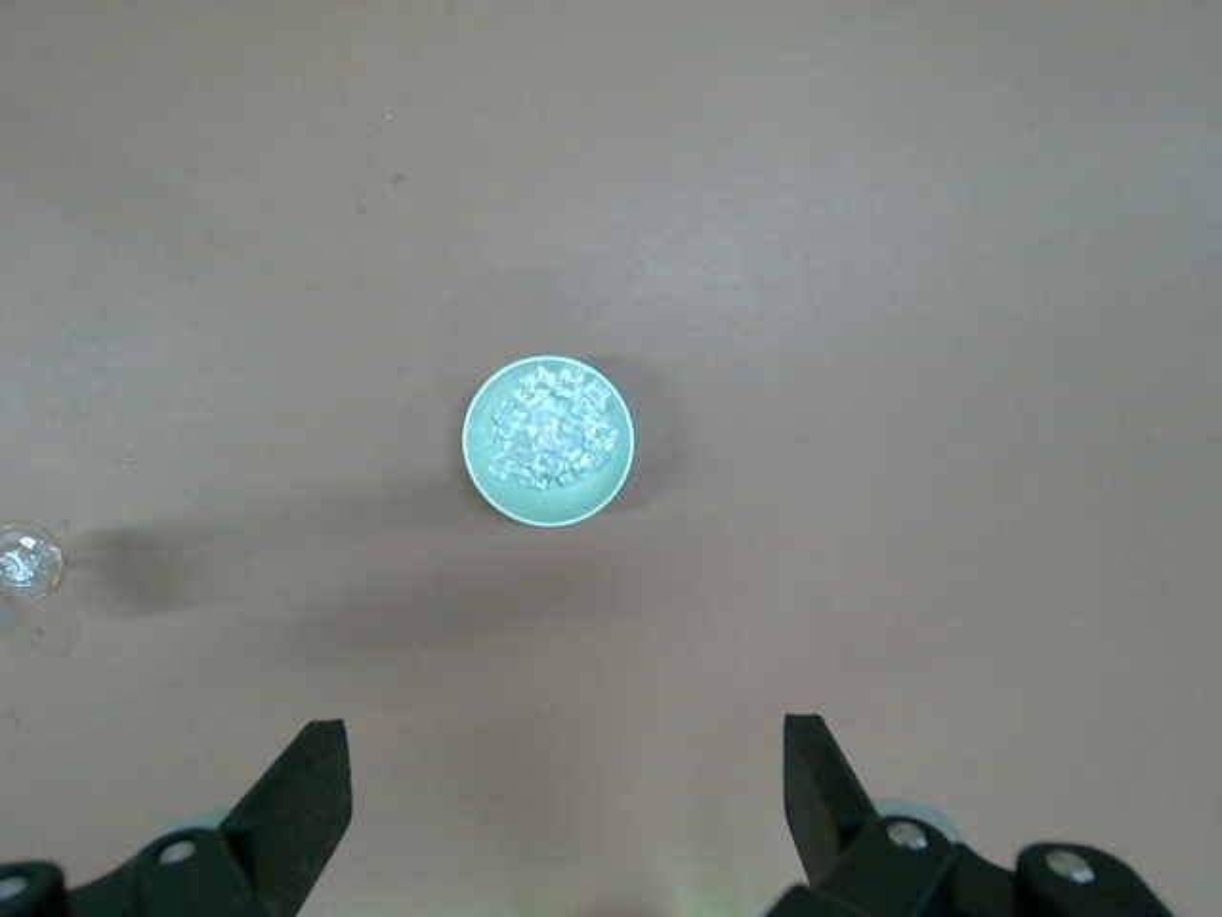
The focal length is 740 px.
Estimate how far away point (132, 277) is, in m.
0.610
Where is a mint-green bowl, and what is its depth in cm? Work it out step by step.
Location: (562, 505)
Edge pixels: (488, 380), (609, 502)
Span in the image = √((609 − 488)² + (502 − 380)²) = 172 px
Physical span ≈ 13.6 cm
Depth = focal length × physical span / span in the image = 740 × 13.6 / 172 = 58.5 cm
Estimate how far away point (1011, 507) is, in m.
0.633
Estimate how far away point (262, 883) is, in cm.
11.5
